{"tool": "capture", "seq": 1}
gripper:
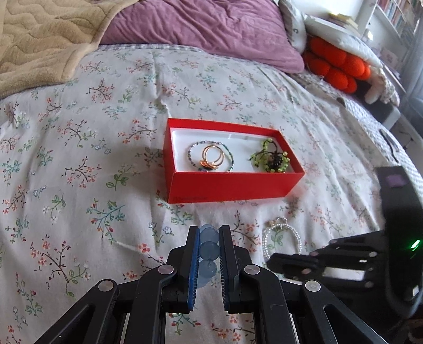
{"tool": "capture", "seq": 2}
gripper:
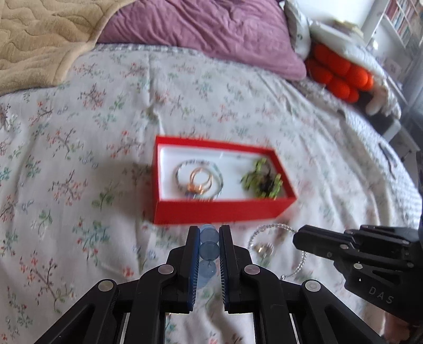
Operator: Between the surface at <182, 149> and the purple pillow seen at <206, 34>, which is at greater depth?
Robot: purple pillow seen at <206, 34>
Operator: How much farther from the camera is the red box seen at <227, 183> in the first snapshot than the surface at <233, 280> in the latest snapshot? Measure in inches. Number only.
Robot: 5.8
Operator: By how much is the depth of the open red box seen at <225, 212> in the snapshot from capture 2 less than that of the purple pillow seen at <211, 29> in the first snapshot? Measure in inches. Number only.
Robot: 11.9
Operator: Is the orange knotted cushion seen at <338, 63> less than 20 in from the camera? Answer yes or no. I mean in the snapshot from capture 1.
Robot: no
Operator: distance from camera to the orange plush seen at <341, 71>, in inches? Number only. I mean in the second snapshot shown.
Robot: 26.0
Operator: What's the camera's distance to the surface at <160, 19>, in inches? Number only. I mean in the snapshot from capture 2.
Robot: 17.0
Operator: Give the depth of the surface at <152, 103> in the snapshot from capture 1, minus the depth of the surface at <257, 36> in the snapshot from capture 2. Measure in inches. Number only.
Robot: -9.0
